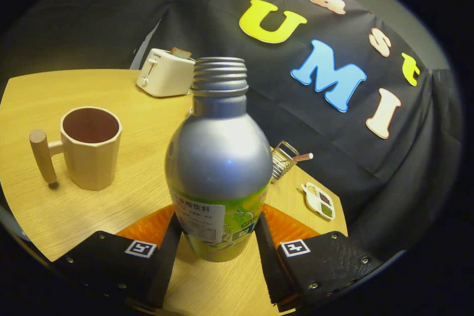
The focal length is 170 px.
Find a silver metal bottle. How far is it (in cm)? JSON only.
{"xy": [218, 152], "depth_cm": 7.5}
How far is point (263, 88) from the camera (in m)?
0.709
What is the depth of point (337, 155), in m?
0.618
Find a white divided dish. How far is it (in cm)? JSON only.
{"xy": [319, 200], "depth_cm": 41.3}
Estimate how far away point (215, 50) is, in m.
0.742
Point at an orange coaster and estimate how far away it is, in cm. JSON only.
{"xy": [144, 227], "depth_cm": 9.3}
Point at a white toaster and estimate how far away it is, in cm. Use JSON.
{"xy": [164, 72], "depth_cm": 47.4}
